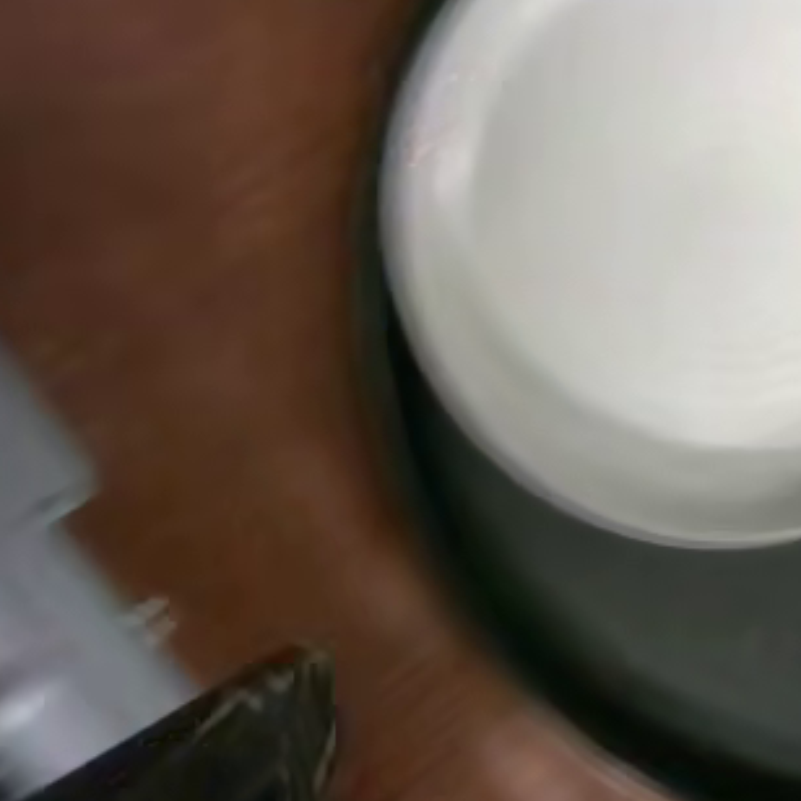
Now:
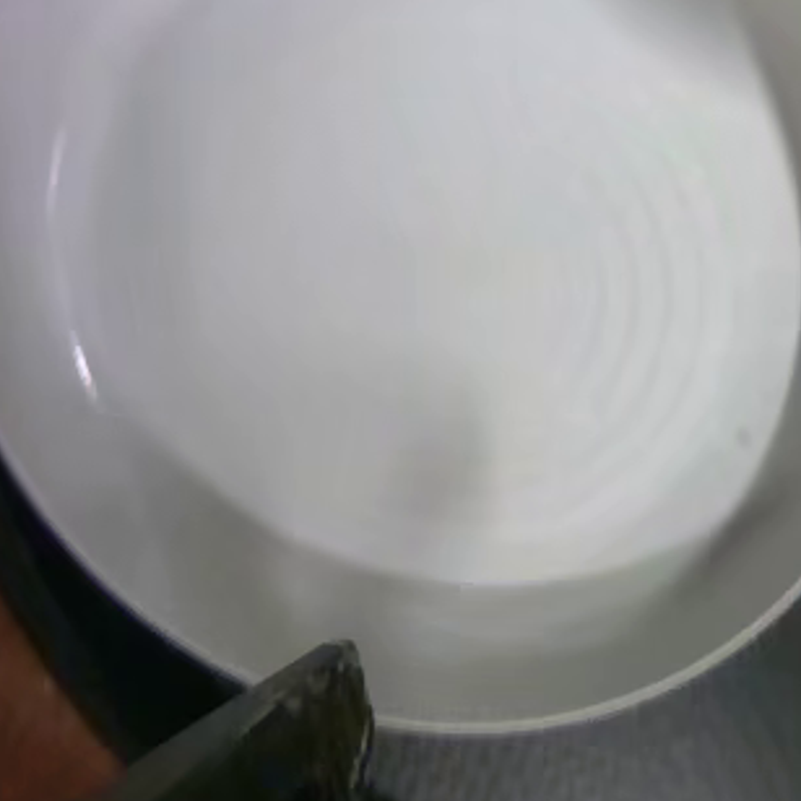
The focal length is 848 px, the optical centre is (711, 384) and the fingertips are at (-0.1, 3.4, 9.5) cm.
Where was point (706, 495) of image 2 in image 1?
out of view
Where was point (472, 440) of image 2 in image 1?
[708, 332]
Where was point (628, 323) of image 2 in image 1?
out of view
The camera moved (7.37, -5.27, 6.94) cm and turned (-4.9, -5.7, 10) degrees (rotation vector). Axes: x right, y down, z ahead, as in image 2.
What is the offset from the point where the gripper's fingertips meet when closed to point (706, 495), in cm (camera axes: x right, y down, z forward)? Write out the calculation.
In image 1: out of view, so can't triangulate
Depth ≈ 19.0 cm
Right of the camera = (x - centre x) × depth / focal length = (706 - 711) × 19.0 / 848 = -0.1 cm
Down from the camera = (y - centre y) × depth / focal length = (495 - 384) × 19.0 / 848 = 2.5 cm
From the fingertips = (right, down, depth) - fingertips = (-0.1, 2.5, 19.0) - (-0.1, 3.4, 9.5) = (0.0, -0.9, 9.5) cm
If I closed now, would that point be between the fingertips? no
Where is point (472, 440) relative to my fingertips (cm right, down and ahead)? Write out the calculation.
In image 1: (708, 332)
Lens distortion: small
Without the rotation = (708, 332) rotated by (4.9, 5.7, -10) degrees = (777, 253)
Parallax in x = 777 - 472 = 305 px
Pixels from centre = 777 - 711 = 66 px
Depth = (focal length × move right - pixels from centre × move ahead) / parallax = (848 × 7.37 - 66 × 6.94) / 305 = (6249.76 - 458.04) / 305 = 5791.72 / 305 = 19.0 cm
Right of the camera = (x - centre x) × depth / focal length = (472 - 711) × 19.0 / 848 = -5.4 cm
Down from the camera = (y - centre y) × depth / focal length = (440 - 384) × 19.0 / 848 = 1.3 cm
From the fingertips = (right, down, depth) - fingertips = (-5.4, 1.3, 19.0) - (-0.1, 3.4, 9.5) = (-5.3, -2.1, 9.5) cm
If I closed now, would that point be between the fingertips? no
